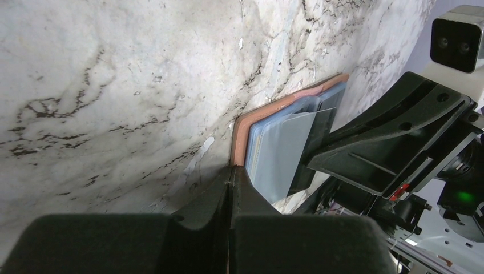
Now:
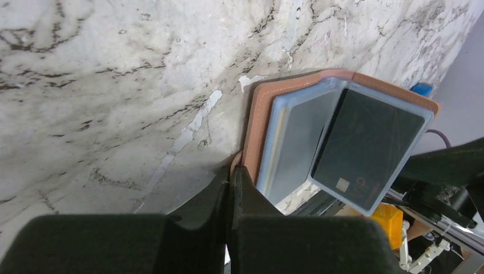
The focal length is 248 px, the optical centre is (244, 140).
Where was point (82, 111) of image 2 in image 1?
[91, 168]
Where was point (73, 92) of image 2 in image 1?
[86, 151]
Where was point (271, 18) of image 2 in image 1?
[259, 72]
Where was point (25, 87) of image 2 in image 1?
[42, 150]
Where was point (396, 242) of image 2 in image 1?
hidden
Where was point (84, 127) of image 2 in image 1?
[90, 183]
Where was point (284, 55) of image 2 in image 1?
[266, 101]
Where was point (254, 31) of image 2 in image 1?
[244, 84]
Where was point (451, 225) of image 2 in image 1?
[398, 240]
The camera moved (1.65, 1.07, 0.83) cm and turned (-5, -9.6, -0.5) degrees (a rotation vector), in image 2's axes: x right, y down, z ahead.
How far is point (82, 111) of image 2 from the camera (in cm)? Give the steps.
Match in image 1: (91, 168)
Lens distortion: small
Without the rotation = (91, 168) rotated by (5, 9.6, 0.5) degrees = (144, 144)
Shift in x = 144 - 82 = 62 px
Pixels from centre = 144 - 244 = -100 px
Depth = (focal length * move right - pixels from centre * move ahead) / shift = (248 * 1.65 - (-100) * 0.83) / 62 = (409.2 - (-83)) / 62 = 492.2 / 62 = 7.9 cm
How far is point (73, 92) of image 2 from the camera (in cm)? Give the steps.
Match in image 1: (86, 151)
Lens distortion: small
Without the rotation = (86, 151) rotated by (5, 9.6, 0.5) degrees = (139, 128)
Shift in x = 139 - 73 = 66 px
Pixels from centre = 139 - 244 = -105 px
Depth = (focal length * move right - pixels from centre * move ahead) / shift = (248 * 1.65 - (-105) * 0.83) / 66 = (409.2 - (-87.15)) / 66 = 496.35 / 66 = 7.5 cm
